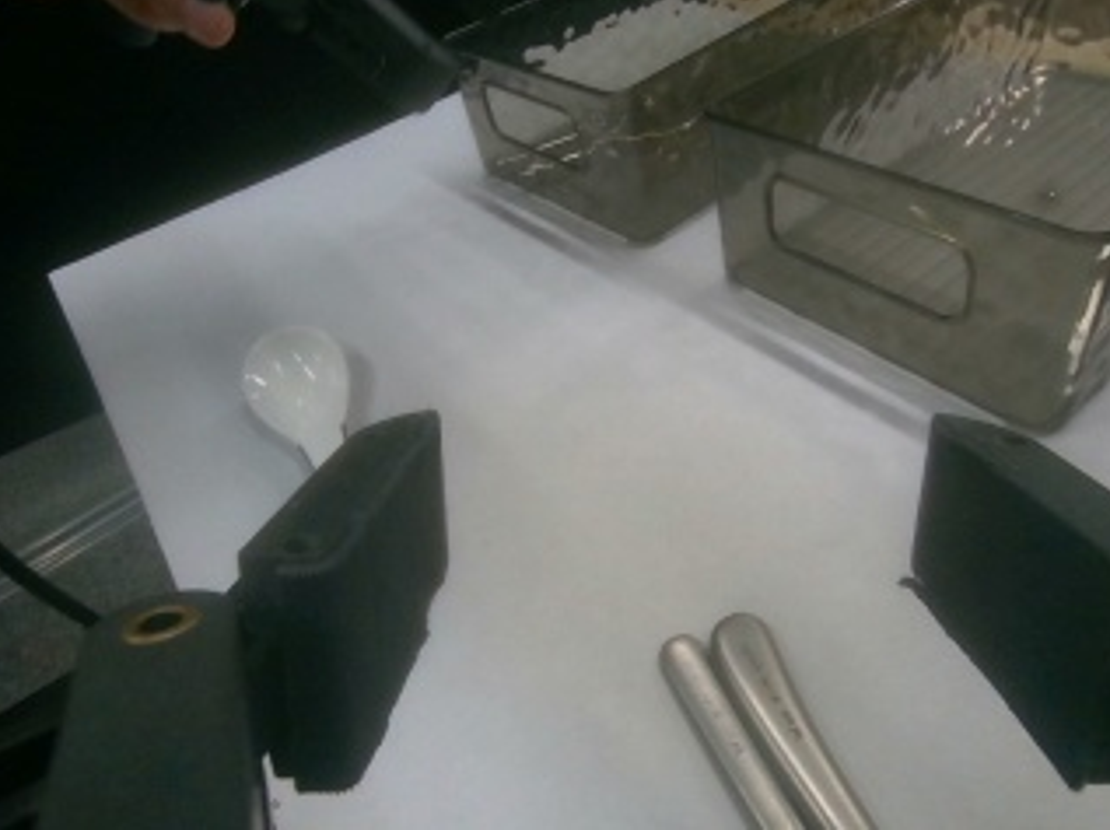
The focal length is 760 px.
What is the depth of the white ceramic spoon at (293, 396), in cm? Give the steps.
True span ≈ 4.3 cm
Edges: (267, 423), (342, 349)
Span in the image = √((342 − 267)² + (423 − 349)²) = 105 px
Distance = focal length × true span / span in the image = 760 × 4.3 / 105 = 31.1 cm
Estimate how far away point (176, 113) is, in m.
1.022
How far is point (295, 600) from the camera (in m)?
0.067
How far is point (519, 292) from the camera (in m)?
0.359
